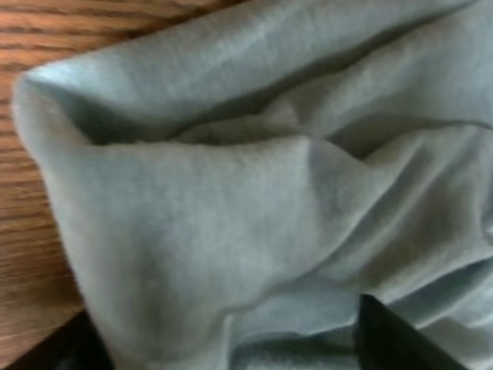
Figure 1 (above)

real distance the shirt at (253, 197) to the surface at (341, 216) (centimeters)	2.4
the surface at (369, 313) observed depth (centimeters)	8.5
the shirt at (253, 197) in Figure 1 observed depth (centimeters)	7.6
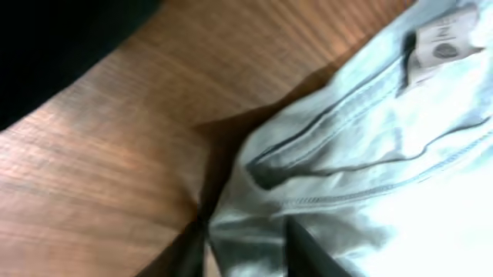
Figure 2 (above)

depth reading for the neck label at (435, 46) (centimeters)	7.8
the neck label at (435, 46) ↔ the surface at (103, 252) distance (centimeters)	13.3
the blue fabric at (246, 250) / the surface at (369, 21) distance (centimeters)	9.6
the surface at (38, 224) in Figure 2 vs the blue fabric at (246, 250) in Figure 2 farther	blue fabric at (246, 250) in Figure 2
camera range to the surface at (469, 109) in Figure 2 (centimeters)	10.9
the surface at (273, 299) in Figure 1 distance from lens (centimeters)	9.4
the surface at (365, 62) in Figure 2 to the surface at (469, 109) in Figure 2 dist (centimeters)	6.4
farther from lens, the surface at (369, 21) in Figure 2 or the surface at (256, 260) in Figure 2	surface at (256, 260) in Figure 2
